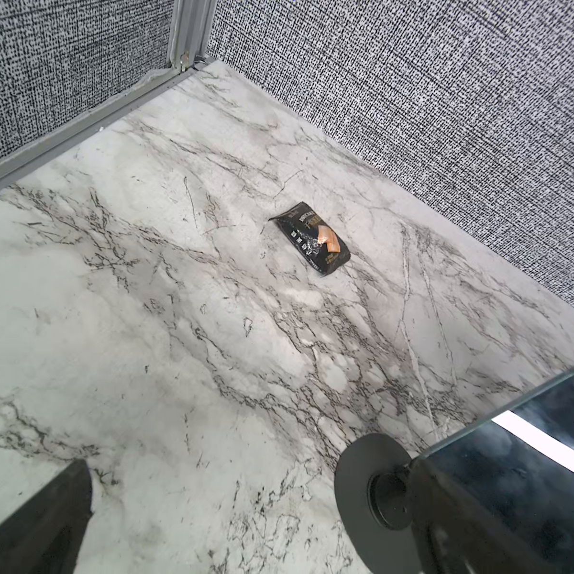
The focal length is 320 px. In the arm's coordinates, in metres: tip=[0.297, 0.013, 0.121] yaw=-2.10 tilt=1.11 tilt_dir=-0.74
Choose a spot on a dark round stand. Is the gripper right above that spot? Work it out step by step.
Dark round stand: pixel (370, 477)
Going straight down, the gripper lands at: (171, 498)
Error right in the picture ≈ 0.140 m
Error up in the picture ≈ 0.014 m
Picture right, in the arm's axes = (cos(yaw), sin(yaw)) = (cos(-2.10), sin(-2.10)) = (-0.505, -0.863)
Picture up, in the arm's axes = (-sin(yaw), cos(yaw)) = (0.863, -0.505)
Move = error right × picture right + error up × picture up = 0.140 × (-0.505, -0.863) + 0.014 × (0.863, -0.505) = (-0.059, -0.128) m
New position = tip + move = (0.297, 0.013) + (-0.059, -0.128) = (0.238, -0.115) m
Distance to move = √((-0.059)² + (-0.128)²) = 0.141 m
Lined up (within 0.02 m)? 0.141 ≥ 0.02, so no
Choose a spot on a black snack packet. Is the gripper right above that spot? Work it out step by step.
Black snack packet: pixel (319, 244)
Going straight down, the gripper lands at: (171, 498)
Error right in the picture ≈ 0.112 m
Error up in the picture ≈ 0.194 m
Picture right, in the arm's axes = (cos(yaw), sin(yaw)) = (cos(-2.10), sin(-2.10)) = (-0.505, -0.863)
Picture up, in the arm's axes = (-sin(yaw), cos(yaw)) = (0.863, -0.505)
Move = error right × picture right + error up × picture up = 0.112 × (-0.505, -0.863) + 0.194 × (0.863, -0.505) = (0.111, -0.195) m
New position = tip + move = (0.297, 0.013) + (0.111, -0.195) = (0.408, -0.182) m
Distance to move = √(0.111² + (-0.195)²) = 0.224 m
Lined up (within 0.02 m)? 0.224 ≥ 0.02, so no
